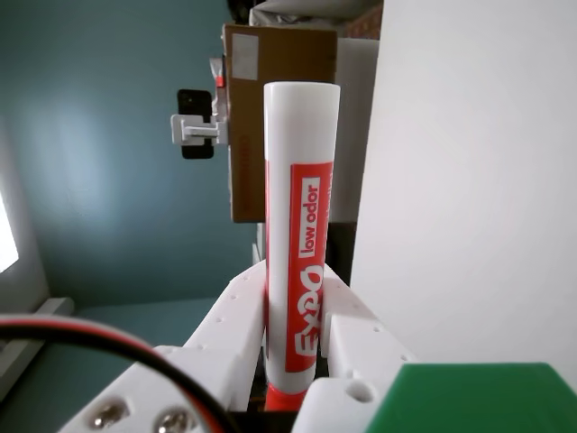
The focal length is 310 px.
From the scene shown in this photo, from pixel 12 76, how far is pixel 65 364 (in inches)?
106.25

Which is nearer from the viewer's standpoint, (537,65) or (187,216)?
(537,65)

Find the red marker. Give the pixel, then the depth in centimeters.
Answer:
[299, 262], 10.1 centimeters

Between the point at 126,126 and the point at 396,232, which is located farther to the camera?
the point at 126,126

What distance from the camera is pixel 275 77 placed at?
0.741m

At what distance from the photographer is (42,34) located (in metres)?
2.612

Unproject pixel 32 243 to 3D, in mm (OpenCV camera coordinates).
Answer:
(-2652, 235, 3262)

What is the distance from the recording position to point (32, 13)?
8.349ft

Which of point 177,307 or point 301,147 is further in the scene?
point 177,307

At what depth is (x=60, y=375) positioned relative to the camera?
2.923 metres

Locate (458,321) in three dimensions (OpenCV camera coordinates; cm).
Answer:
(15.5, 9.1, 28.5)

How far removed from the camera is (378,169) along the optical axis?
44.9 centimetres

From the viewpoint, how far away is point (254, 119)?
76.7 cm

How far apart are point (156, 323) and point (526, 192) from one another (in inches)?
153.83

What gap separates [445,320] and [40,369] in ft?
12.785

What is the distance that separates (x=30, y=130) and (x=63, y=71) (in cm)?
63.5

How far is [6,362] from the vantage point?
271.1 centimetres

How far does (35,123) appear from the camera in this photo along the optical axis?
9.325 feet
